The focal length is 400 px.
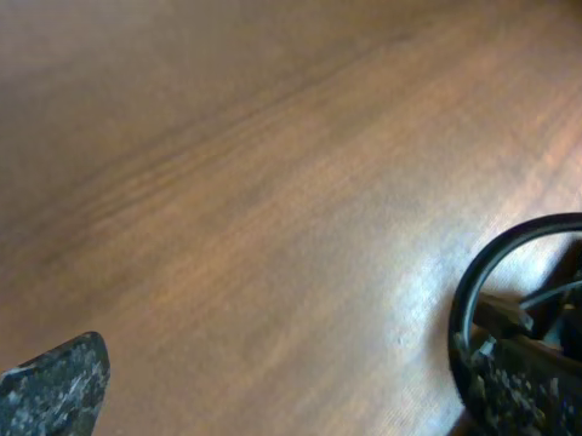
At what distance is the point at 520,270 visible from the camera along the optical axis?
0.396 meters

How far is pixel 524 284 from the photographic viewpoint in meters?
0.391

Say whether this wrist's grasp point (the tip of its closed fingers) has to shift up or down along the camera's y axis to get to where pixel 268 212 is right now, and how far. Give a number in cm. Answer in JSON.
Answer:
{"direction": "up", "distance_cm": 3.9}

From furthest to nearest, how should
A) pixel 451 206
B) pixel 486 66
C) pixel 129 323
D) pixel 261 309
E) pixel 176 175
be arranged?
1. pixel 486 66
2. pixel 451 206
3. pixel 176 175
4. pixel 261 309
5. pixel 129 323

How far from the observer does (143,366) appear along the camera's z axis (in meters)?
0.290

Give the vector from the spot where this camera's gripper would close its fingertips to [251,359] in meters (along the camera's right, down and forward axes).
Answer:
(-0.033, 0.076, 0.213)

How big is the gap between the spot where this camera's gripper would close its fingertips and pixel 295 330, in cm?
23.6

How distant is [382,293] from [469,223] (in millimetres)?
133

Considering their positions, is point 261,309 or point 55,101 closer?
point 261,309

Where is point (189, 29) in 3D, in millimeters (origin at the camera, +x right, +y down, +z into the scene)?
(-107, -200, 421)

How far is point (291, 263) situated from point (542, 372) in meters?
0.276

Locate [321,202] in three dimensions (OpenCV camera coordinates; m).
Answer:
(0.030, -0.014, 0.375)

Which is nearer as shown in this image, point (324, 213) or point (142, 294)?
point (142, 294)

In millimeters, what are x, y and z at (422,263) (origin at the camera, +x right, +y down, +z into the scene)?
(127, 44, 374)

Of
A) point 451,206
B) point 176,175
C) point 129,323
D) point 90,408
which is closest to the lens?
point 90,408

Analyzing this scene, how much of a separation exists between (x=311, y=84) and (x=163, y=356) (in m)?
0.305

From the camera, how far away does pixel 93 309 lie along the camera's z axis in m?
0.297

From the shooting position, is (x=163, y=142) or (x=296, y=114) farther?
(x=296, y=114)

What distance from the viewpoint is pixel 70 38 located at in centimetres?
38.5

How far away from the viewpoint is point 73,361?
0.266ft

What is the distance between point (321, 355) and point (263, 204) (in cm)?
14.1

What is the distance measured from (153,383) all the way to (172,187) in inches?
6.26

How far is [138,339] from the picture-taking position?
29.6cm

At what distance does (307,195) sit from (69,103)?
0.751 feet

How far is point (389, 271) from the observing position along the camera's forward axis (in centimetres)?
36.3

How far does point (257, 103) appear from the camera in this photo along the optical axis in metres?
0.403

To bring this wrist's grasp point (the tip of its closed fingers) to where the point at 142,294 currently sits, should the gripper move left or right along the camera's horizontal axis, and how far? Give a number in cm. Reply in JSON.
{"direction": "left", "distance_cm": 11.7}
